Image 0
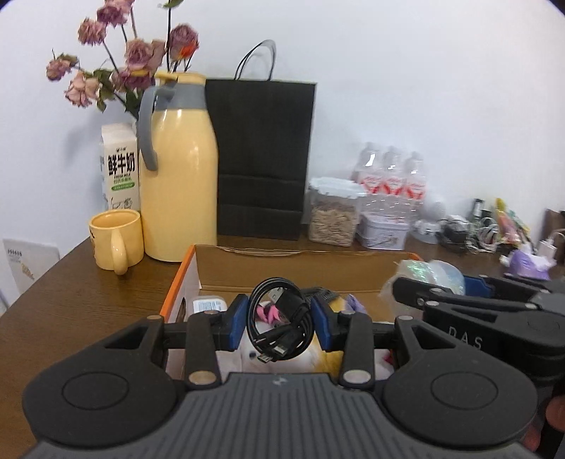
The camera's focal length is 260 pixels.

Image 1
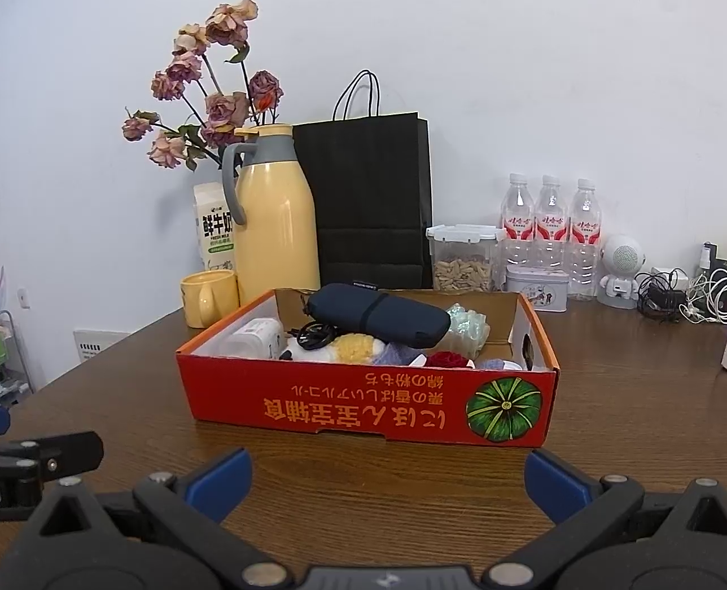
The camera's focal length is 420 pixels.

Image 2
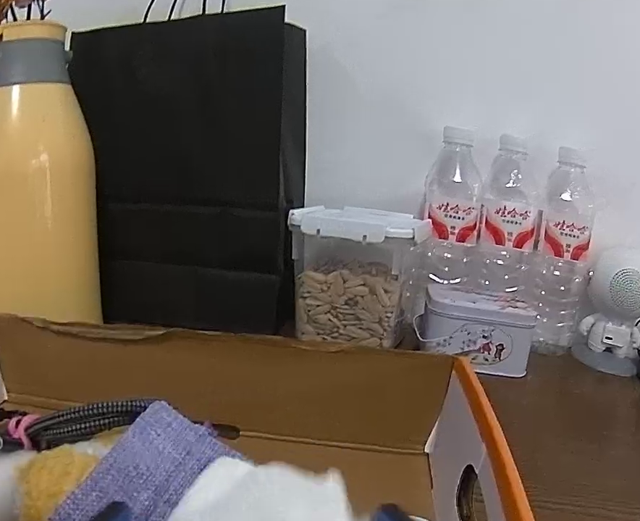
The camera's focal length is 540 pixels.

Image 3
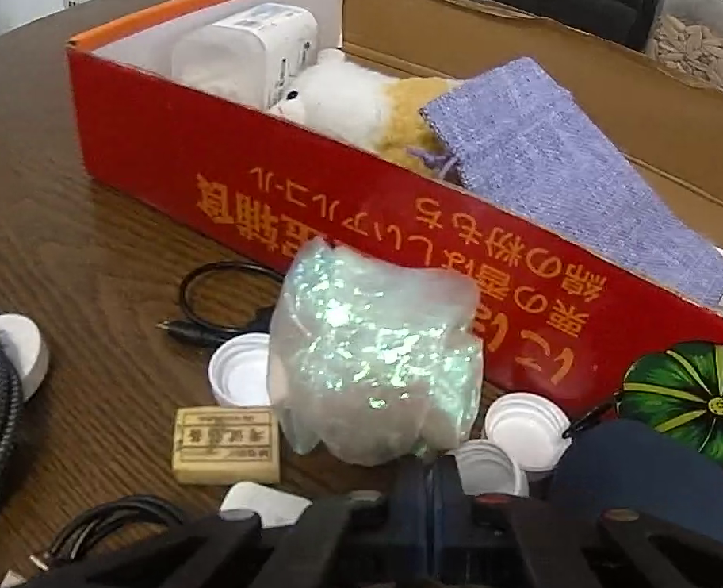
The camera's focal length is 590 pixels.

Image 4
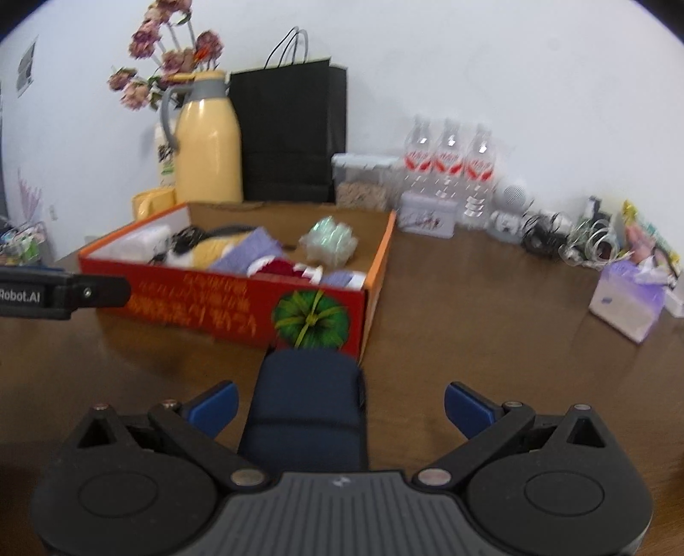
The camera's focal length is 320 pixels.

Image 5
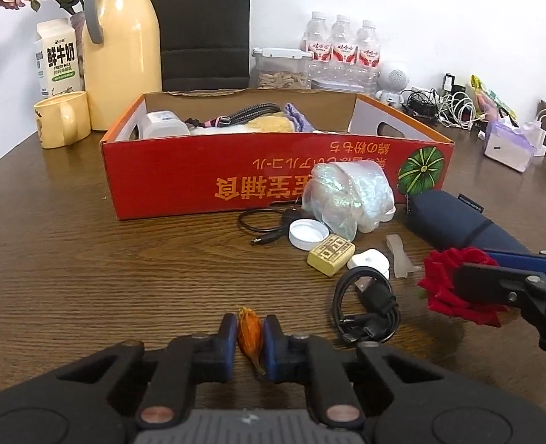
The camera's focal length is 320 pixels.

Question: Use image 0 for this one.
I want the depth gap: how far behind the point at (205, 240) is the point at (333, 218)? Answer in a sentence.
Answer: The depth gap between the point at (205, 240) and the farther point at (333, 218) is 8.3 cm.

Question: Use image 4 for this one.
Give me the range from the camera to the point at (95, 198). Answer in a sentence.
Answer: Seen from the camera, the point at (95, 198) lies at a depth of 95.7 cm.

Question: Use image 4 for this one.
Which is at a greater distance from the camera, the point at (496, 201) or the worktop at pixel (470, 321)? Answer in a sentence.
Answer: From the camera's viewpoint, the farther of the point at (496, 201) and the worktop at pixel (470, 321) is the point at (496, 201).

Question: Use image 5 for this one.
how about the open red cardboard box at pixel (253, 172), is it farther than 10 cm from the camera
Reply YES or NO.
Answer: YES.

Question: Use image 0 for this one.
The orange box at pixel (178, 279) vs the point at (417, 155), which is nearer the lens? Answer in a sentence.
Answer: Between the orange box at pixel (178, 279) and the point at (417, 155), the one more in the foreground is the orange box at pixel (178, 279).

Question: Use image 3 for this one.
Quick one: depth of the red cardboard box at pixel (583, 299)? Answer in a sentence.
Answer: From the lens, the red cardboard box at pixel (583, 299) is about 15.7 cm away.

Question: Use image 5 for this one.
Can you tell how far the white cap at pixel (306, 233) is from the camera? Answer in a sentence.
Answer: From the lens, the white cap at pixel (306, 233) is about 23.7 cm away.

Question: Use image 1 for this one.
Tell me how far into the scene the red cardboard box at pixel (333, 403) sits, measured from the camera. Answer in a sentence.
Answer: Along the camera's viewing axis, the red cardboard box at pixel (333, 403) is 33.0 cm out.

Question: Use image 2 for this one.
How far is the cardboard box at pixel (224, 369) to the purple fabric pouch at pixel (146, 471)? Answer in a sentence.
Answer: The distance separating the cardboard box at pixel (224, 369) and the purple fabric pouch at pixel (146, 471) is roughly 13.5 cm.

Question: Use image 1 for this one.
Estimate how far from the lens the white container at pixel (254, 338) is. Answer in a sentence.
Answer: The distance from the camera to the white container at pixel (254, 338) is 40.5 cm.

